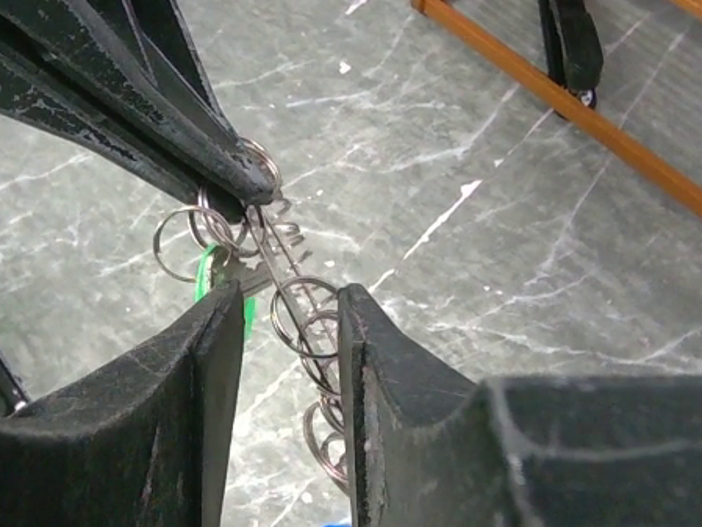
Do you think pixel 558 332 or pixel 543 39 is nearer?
pixel 558 332

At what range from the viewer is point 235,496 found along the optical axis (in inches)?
20.20

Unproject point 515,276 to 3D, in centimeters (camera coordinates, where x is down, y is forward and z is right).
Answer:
(1.0, 53.5, 13.9)

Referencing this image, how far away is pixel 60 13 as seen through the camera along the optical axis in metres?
0.116

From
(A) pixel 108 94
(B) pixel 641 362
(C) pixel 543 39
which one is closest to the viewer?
(A) pixel 108 94

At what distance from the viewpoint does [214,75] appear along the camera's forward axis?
0.626 meters

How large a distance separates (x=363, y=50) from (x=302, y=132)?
0.350ft

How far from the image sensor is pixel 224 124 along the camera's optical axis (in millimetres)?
161

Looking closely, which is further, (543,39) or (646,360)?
(543,39)

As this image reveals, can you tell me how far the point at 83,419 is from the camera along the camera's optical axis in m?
0.068

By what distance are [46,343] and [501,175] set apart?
0.452m

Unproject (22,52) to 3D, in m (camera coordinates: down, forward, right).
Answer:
(-0.044, 0.121, -0.069)

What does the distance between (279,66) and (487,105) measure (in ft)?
0.700

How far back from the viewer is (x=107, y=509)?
62 millimetres

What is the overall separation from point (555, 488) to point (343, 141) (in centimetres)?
56.8

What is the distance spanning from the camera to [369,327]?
11.3cm

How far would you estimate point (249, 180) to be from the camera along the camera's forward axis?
0.502ft

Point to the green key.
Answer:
(211,269)
